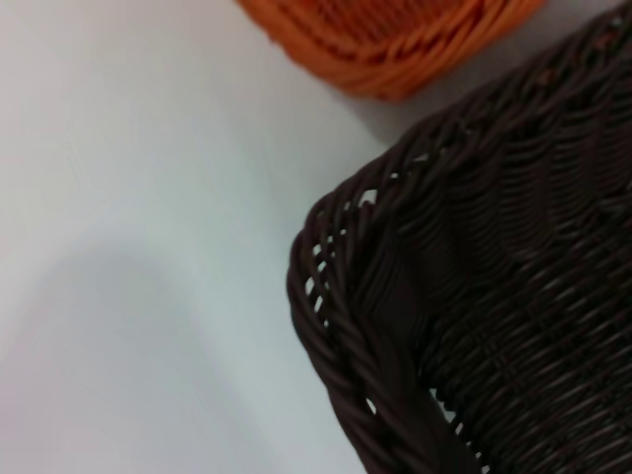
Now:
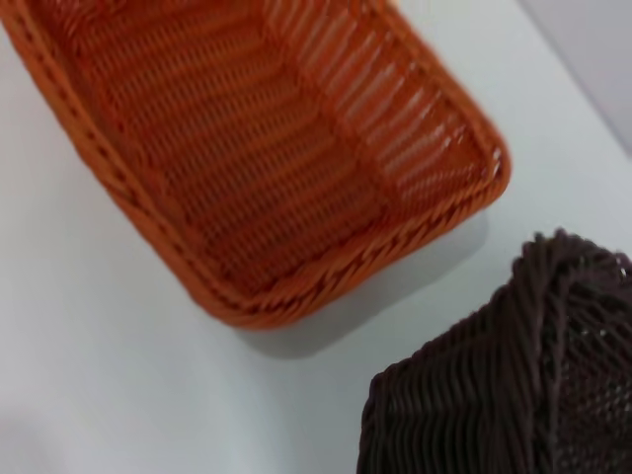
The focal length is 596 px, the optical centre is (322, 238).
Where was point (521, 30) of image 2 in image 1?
out of view
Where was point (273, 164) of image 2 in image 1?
out of view
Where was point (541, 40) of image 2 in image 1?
out of view
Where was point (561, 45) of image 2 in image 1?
out of view
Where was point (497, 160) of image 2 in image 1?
out of view
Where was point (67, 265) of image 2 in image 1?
[161, 68]
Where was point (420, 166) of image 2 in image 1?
out of view
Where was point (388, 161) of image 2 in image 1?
out of view
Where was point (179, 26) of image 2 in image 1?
out of view
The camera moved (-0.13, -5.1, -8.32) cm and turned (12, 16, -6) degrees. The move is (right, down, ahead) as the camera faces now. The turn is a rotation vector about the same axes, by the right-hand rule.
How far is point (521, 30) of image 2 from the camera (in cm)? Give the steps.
Same point in image 1: out of view, so can't triangulate
Estimated depth ~ 53.7 cm
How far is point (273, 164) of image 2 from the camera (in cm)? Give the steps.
Same point in image 1: out of view, so can't triangulate
Estimated depth ~ 41.4 cm
